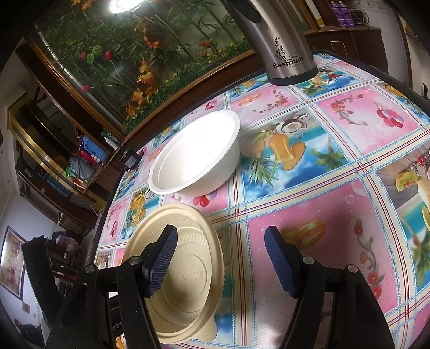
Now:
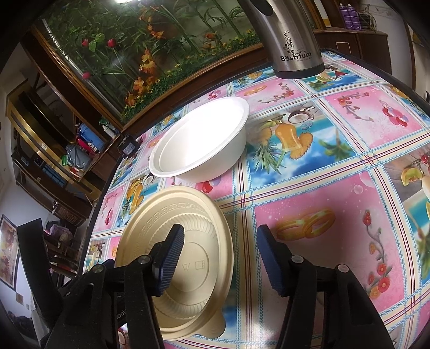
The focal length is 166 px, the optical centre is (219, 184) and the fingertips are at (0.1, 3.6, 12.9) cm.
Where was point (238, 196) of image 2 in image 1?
[233, 209]
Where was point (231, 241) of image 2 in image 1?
[221, 252]
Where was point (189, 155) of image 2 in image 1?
[186, 171]
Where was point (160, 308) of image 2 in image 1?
[162, 315]
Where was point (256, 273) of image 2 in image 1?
[250, 283]
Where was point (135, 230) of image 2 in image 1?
[137, 244]
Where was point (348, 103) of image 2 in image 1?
[342, 108]
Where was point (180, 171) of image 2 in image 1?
[177, 188]
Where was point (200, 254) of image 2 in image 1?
[199, 265]
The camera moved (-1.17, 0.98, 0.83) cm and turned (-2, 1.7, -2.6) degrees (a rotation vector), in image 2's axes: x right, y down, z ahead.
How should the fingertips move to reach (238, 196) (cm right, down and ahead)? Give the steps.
Same point in image 1: (233, 209)
Lens distortion: small
Corrected for the turn = (233, 209) rotated by (2, -1.7, 2.6) degrees = (227, 204)
Disparity in x = 227 - 238 = -11 px
Pixels from centre = 227 - 219 = 8 px
Depth = (focal length · move right - pixels from centre · move ahead) / disparity = (166 · (-1.17) - 8 · 0.83) / (-11) = (-194.22 - 6.64) / (-11) = -200.86 / (-11) = 18.3 cm
Right of the camera = (x - centre x) · depth / focal length = (238 - 219) · 18.3 / 166 = 2.1 cm
Down from the camera = (y - centre y) · depth / focal length = (196 - 184) · 18.3 / 166 = 1.3 cm
From the fingertips = (right, down, depth) - fingertips = (2.1, 1.3, 18.3) - (0.1, 3.6, 12.9) = (2.0, -2.3, 5.4) cm
If I closed now, would that point be between the fingertips? no
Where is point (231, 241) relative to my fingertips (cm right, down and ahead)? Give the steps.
Same point in image 1: (221, 252)
Lens distortion: small
Corrected for the turn = (221, 252) rotated by (2, -1.7, 2.6) degrees = (213, 245)
Disparity in x = 213 - 231 = -18 px
Pixels from centre = 213 - 219 = -6 px
Depth = (focal length · move right - pixels from centre · move ahead) / disparity = (166 · (-1.17) - (-6) · 0.83) / (-18) = (-194.22 - (-4.98)) / (-18) = -189.24 / (-18) = 10.5 cm
Right of the camera ≈ 0.8 cm
Down from the camera ≈ 3.8 cm
From the fingertips = (right, down, depth) - fingertips = (0.8, 3.8, 10.5) - (0.1, 3.6, 12.9) = (0.7, 0.2, -2.4) cm
If I closed now, would that point be between the fingertips? yes
